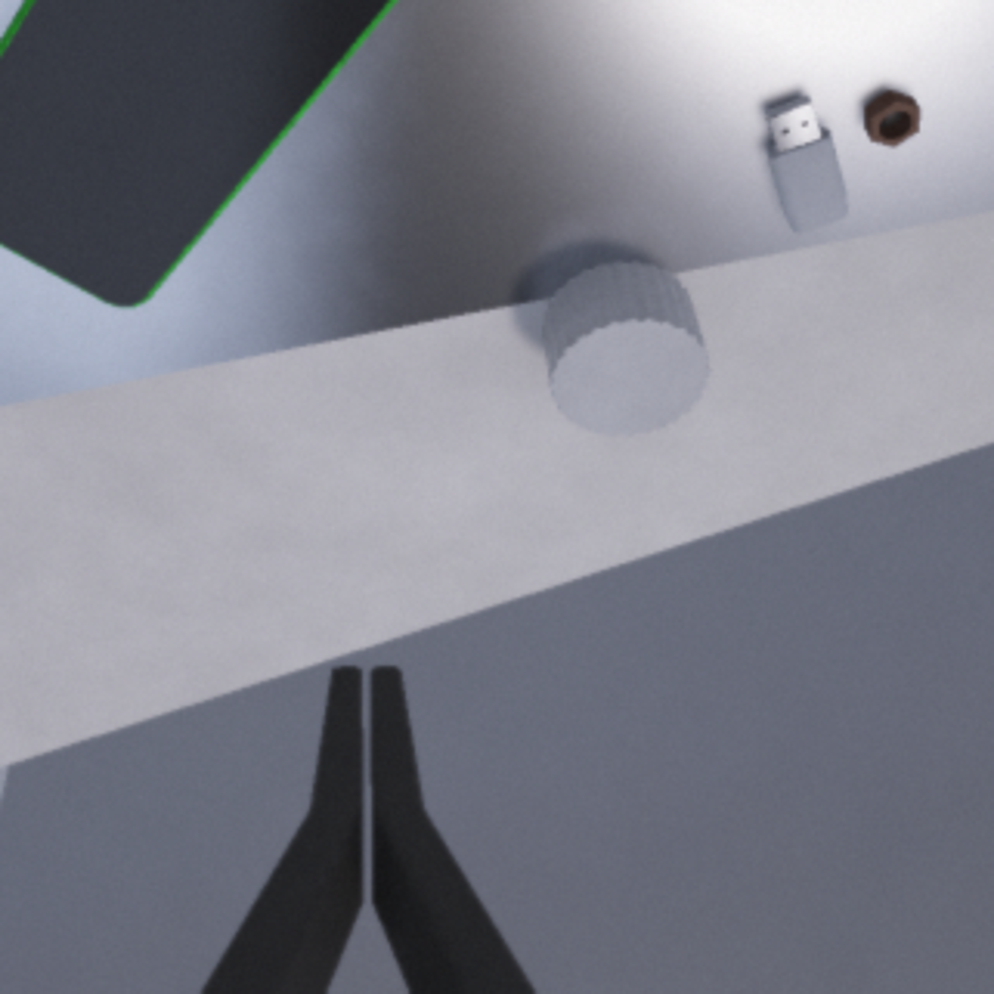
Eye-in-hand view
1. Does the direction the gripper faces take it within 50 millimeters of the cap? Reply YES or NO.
NO
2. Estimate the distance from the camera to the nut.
345 millimeters
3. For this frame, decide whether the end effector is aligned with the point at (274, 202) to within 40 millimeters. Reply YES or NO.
YES
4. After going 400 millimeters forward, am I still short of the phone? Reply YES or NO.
NO
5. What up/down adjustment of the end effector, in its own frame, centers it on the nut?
up by 18 millimeters
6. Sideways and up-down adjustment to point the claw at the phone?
left by 48 millimeters, then up by 45 millimeters
